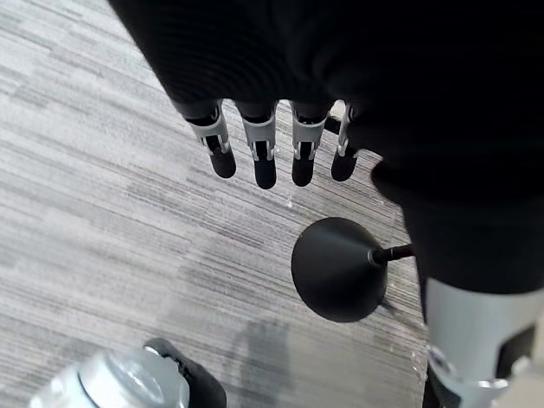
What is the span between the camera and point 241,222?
539 mm

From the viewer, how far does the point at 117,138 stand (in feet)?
1.74

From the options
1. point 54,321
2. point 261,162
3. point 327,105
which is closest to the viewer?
point 327,105

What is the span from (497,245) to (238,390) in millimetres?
505

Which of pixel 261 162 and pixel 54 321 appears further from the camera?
pixel 54 321

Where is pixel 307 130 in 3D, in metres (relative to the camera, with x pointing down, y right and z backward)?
(-0.041, 0.020, -0.154)

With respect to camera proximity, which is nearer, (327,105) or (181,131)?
(327,105)

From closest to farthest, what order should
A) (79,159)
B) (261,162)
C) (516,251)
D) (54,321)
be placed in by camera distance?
(516,251)
(261,162)
(54,321)
(79,159)

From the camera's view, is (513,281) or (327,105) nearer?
(513,281)

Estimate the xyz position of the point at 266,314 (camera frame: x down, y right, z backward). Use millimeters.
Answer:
(207, -10, -495)

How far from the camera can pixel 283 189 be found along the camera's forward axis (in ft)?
1.91

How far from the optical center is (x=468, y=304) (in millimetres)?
70

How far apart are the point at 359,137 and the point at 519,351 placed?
0.07 meters

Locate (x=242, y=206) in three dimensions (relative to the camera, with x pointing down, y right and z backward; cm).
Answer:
(0.5, -6.0, -55.0)

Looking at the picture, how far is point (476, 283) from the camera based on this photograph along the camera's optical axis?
0.219ft

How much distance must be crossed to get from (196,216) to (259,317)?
0.22 meters

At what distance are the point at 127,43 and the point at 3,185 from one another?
0.36 meters

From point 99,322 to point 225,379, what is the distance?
22.6cm

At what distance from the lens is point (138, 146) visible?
53.5cm

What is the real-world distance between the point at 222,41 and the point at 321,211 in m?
0.54

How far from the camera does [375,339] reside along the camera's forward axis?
0.52 metres

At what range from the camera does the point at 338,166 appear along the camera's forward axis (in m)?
0.19

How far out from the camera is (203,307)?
47.7cm
